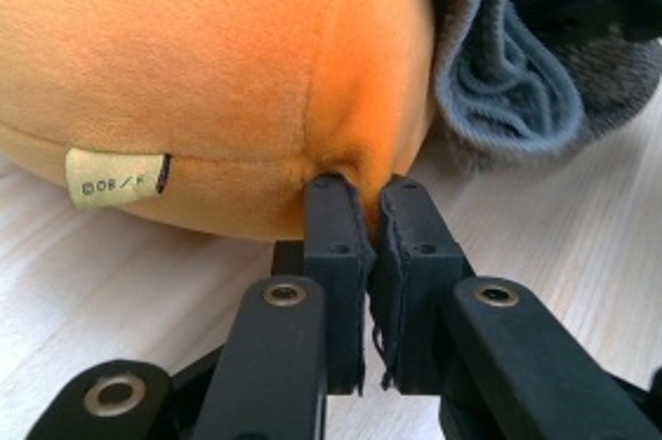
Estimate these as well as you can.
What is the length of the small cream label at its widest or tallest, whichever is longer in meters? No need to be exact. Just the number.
0.02
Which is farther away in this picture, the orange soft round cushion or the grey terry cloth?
grey terry cloth
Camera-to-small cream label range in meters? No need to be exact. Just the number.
0.09
